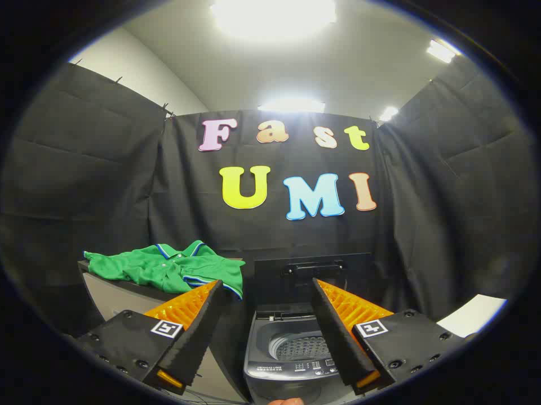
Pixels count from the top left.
Between the green shirt at 168,270 and the point at 271,78, the one more in the foreground is the green shirt at 168,270.
The distance from the point at 191,190 to the green shirt at 168,270 is 0.896m.
The actual distance between the point at 175,166 and the point at 412,250 is close to 1.613m.
The distance from the camera to the point at 175,166 comes out to 1.087m.
The depth of the point at 409,257 is 0.817m.
The point at 191,190 is at a depth of 1.087m.
